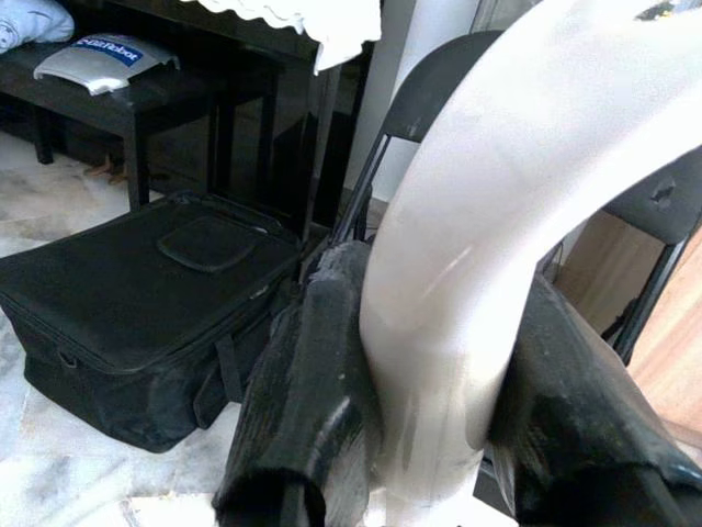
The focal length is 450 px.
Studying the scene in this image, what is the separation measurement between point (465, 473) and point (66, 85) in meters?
1.012

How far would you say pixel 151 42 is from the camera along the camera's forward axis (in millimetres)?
979

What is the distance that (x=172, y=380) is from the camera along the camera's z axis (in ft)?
2.265

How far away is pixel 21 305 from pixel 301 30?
0.623 metres

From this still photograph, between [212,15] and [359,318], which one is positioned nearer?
[359,318]

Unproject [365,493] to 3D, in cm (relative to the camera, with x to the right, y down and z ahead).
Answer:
(0.2, 3.6, 6.6)

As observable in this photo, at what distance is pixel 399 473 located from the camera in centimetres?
7.2

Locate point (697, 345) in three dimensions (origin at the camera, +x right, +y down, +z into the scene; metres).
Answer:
(0.719, 0.190, 0.914)

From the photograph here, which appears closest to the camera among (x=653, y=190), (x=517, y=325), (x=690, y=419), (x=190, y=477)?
(x=517, y=325)

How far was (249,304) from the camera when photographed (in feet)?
2.650

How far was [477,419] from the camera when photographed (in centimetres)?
6.5

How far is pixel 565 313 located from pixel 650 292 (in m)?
0.666

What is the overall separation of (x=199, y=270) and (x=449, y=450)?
82.5cm

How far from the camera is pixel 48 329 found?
2.220 feet

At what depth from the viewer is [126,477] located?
0.737 metres

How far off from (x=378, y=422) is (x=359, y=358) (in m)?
0.010

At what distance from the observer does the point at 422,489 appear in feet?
0.241

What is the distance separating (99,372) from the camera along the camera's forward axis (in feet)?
2.200

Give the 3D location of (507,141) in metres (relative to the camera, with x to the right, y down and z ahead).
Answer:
(0.022, -0.015, 0.061)

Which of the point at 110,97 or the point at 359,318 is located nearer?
the point at 359,318

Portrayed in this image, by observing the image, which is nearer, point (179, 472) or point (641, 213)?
point (641, 213)

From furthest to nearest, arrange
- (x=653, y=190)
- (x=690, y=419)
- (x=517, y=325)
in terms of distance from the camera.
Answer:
(x=690, y=419) → (x=653, y=190) → (x=517, y=325)

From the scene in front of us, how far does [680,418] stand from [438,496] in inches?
49.06
